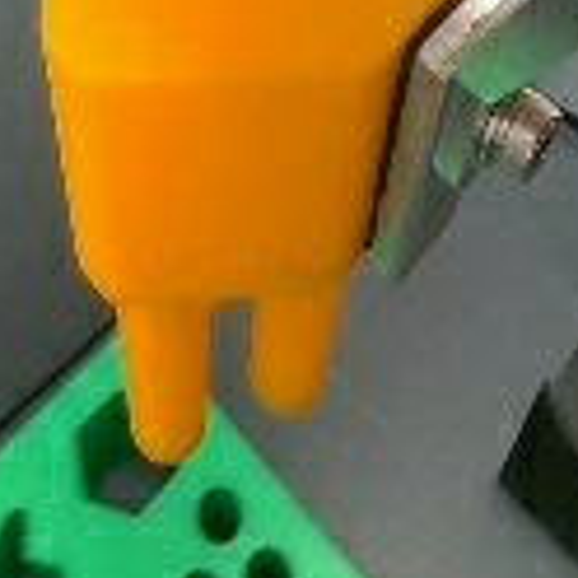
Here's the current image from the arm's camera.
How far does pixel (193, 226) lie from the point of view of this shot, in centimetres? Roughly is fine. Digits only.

12

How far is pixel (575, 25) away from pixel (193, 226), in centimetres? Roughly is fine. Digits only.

6

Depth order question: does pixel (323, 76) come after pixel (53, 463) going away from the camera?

no

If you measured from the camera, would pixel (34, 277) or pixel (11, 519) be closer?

pixel (11, 519)

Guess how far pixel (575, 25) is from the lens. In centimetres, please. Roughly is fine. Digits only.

9

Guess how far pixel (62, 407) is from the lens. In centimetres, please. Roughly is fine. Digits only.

36

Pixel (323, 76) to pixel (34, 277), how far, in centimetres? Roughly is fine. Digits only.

35

